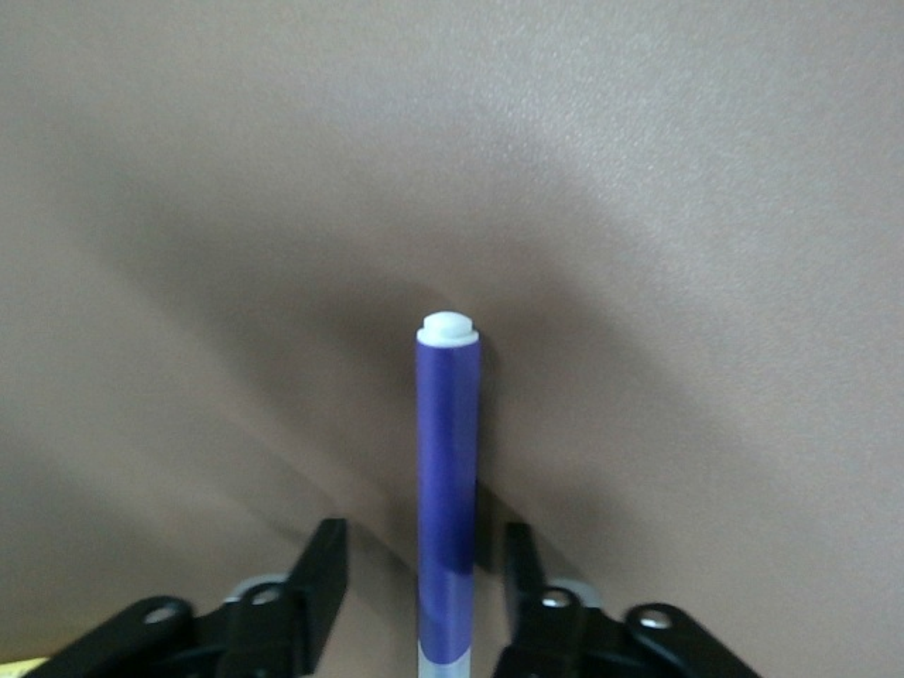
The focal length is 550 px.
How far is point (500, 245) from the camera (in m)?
0.13
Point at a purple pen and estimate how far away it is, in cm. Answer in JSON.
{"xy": [448, 482], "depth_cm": 13.7}
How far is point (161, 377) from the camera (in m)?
0.15
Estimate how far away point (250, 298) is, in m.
0.14
